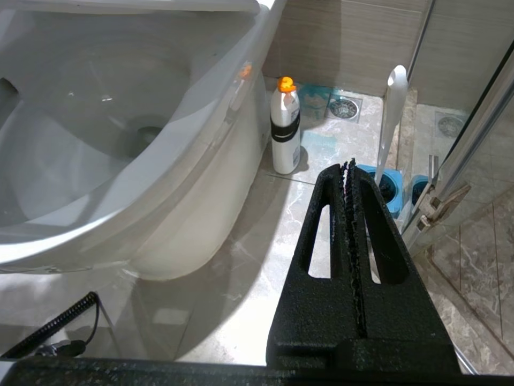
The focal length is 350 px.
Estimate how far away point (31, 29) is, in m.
0.505
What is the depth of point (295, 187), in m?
0.814
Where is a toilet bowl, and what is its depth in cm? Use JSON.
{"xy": [62, 134], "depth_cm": 55.5}
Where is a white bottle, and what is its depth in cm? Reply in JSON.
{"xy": [286, 128], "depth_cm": 68.8}
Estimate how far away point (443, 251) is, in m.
0.714
